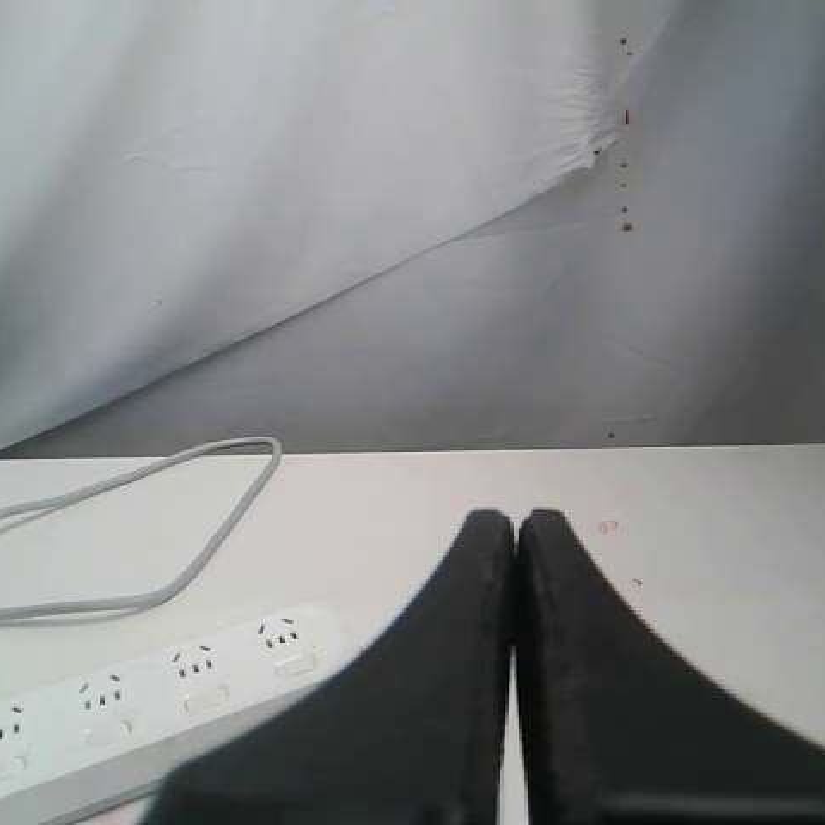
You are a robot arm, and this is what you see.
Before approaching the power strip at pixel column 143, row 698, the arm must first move 16.5 cm to the left and 20.5 cm down.
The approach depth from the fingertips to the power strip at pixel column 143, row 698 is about 21.9 cm.
